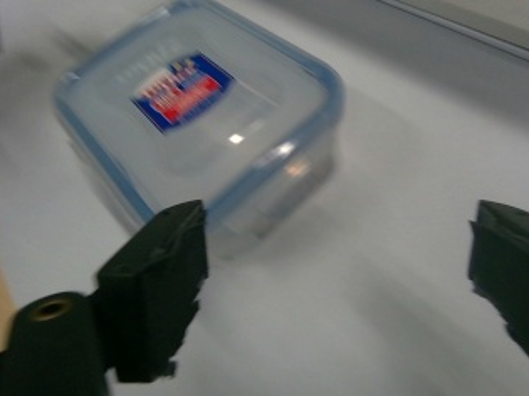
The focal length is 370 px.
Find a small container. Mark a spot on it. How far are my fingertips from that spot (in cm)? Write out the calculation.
Where the fingertips would meet: at (335, 222), depth ≈ 11.2 cm
Small container: at (199, 106), depth ≈ 14.3 cm
Forward = object depth - fingertip depth = 14.3 - 11.2 = 3.1 cm
Right of the fingertips ≈ -5.1 cm
Down from the fingertips ≈ -4.4 cm
Straight-line distance = sqrt(forward^2 + right^2 + down^2) = sqrt(3.1^2 + (-5.1)^2 + (-4.4)^2) = 7.4 cm
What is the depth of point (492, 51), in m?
0.20
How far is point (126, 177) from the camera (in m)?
0.14
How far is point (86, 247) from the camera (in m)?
0.19
